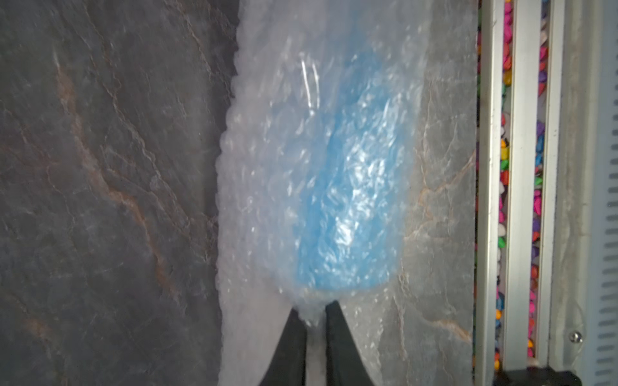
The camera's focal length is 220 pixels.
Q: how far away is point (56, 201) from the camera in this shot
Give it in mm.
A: That's 154mm.
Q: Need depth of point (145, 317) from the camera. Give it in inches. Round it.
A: Maybe 6in.
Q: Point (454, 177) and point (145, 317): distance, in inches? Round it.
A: About 10in, straight-line.
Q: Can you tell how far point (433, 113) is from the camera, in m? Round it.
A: 0.16m, roughly.
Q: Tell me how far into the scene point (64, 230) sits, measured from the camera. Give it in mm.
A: I'd estimate 156mm.
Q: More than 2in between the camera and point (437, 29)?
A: yes
